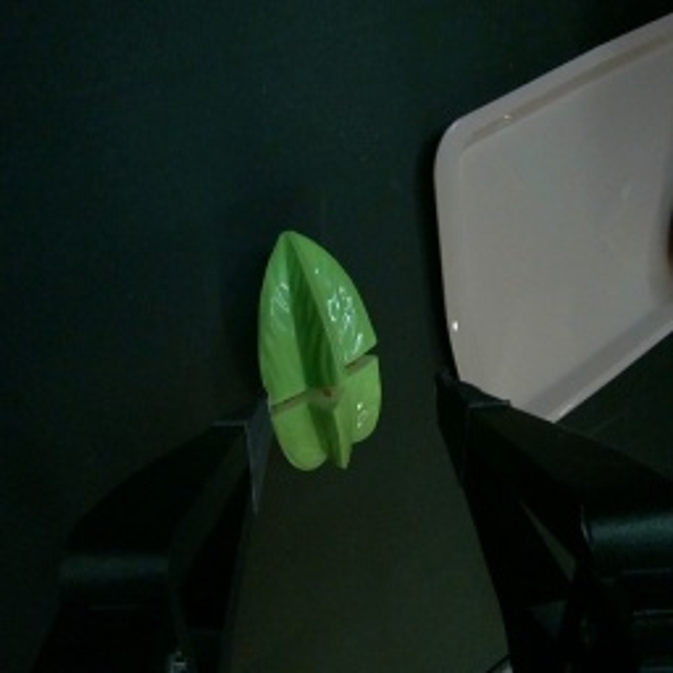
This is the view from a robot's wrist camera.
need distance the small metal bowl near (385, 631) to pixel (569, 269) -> not in the image
Does this frame include the plate? True or false? -> true
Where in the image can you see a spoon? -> not in the image
